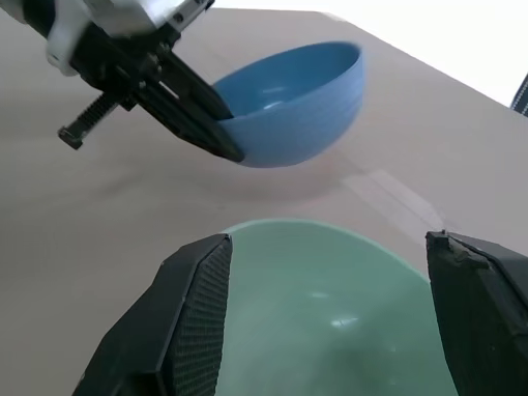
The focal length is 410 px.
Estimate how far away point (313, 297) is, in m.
0.240
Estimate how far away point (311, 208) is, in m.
0.332
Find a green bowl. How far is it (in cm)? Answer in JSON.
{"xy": [333, 367], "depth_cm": 22.0}
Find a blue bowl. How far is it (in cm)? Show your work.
Position in the image: (292, 116)
Edge pixels: (224, 127), (364, 86)
Apparent span = √((364 - 224)² + (127 - 86)²) = 146 px
Physical span ≈ 9.6 cm
Depth = focal length · physical span / apparent span = 410 · 9.6 / 146 = 27.0 cm
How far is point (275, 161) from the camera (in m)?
0.283
